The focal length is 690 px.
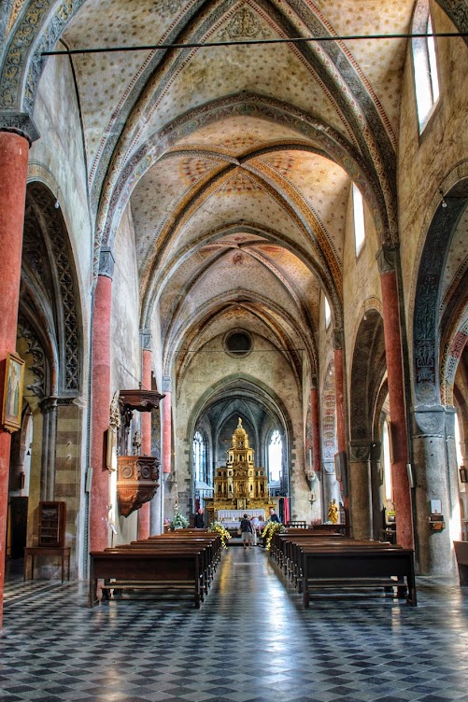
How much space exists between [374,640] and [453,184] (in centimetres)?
821

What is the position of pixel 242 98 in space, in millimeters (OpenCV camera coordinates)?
(203, -6208, 17150)

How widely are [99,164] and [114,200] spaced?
2.85 ft

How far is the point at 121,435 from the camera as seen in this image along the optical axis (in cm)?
1797

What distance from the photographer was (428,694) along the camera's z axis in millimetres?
5156

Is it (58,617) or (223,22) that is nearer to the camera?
(58,617)

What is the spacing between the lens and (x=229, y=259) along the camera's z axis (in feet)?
95.7

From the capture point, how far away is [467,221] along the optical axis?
1415 cm

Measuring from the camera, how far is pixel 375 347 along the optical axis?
21.4 metres

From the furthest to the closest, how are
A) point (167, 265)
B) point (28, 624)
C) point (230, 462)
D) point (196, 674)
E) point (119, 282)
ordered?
point (230, 462)
point (167, 265)
point (119, 282)
point (28, 624)
point (196, 674)

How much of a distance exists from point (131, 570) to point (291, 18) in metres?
11.0

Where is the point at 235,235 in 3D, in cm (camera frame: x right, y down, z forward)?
(7, -441, 2660)

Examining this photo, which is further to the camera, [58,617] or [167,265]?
[167,265]

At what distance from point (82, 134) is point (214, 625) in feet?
35.1

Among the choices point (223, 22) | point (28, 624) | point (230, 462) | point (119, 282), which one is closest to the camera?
point (28, 624)

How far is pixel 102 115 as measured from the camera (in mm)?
15018

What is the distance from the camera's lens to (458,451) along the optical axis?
24.9m

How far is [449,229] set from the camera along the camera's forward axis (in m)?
13.8

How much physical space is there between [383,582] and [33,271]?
904cm

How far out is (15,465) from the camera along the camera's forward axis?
24.1 m

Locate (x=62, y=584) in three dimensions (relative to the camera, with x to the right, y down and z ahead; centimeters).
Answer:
(-323, 440, 1293)

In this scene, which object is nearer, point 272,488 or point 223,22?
point 223,22

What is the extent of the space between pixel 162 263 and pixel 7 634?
53.1 ft
